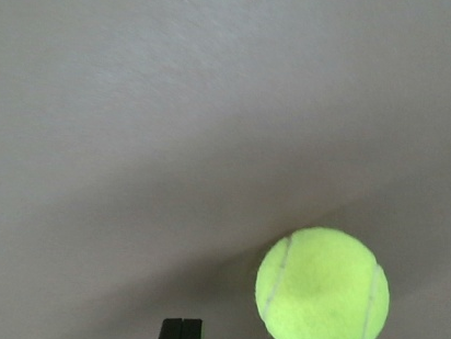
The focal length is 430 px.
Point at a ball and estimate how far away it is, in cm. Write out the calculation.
Pixel: (323, 294)
Opposite edges: (255, 294), (389, 294)
Size in the image = 389 - 255 = 134 px
Real size ~ 6.3 cm
Depth = focal length * real size / size in the image = 430 * 6.3 / 134 = 20.2 cm
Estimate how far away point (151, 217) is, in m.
0.234
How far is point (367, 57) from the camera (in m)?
0.218
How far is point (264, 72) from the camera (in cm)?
22.0
